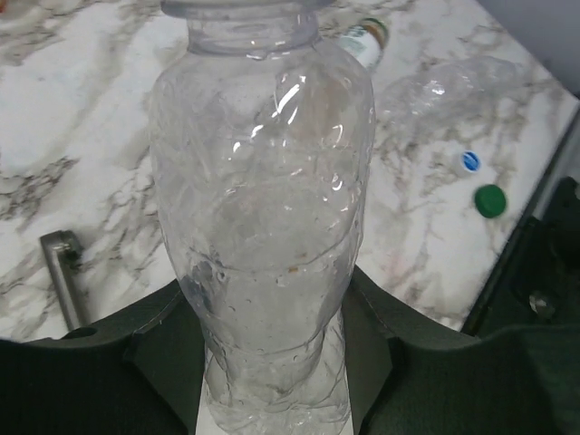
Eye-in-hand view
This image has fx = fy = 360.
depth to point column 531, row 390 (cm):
4
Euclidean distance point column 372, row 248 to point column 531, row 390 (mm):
333
